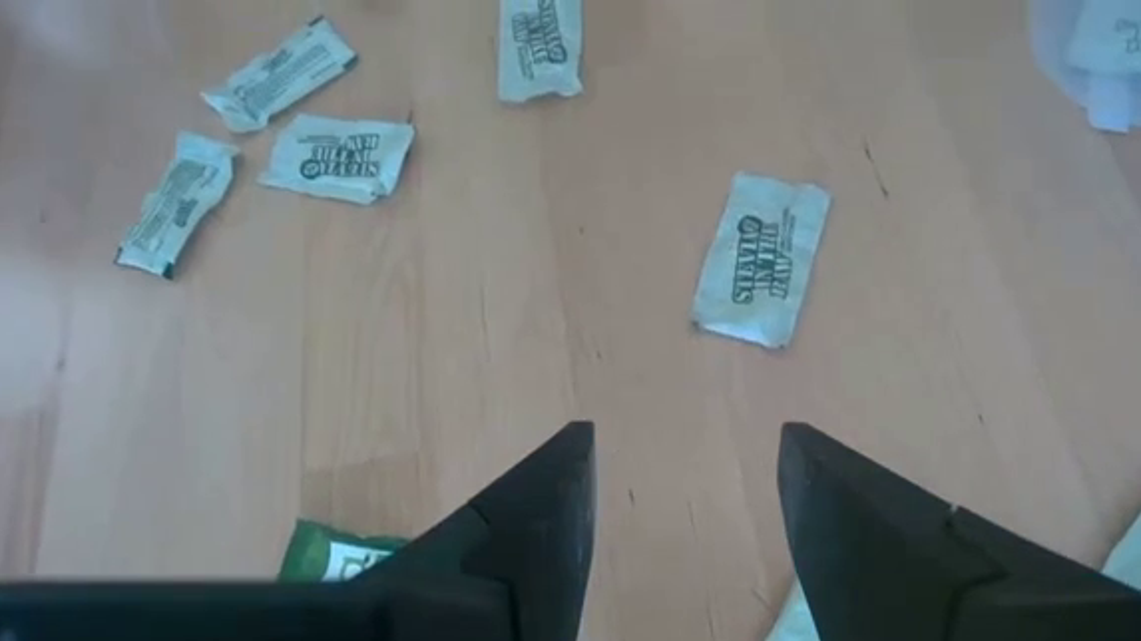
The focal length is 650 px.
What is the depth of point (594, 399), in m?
0.207
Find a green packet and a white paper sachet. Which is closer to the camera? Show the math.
Green packet: at (329, 556), depth ≈ 19.9 cm
White paper sachet: at (285, 72), depth ≈ 27.0 cm
Depths: 19.9 < 27.0
Closer: green packet
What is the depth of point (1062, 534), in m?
0.177
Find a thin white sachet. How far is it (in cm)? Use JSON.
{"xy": [337, 158], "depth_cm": 25.2}
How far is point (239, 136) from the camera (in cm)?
26.4
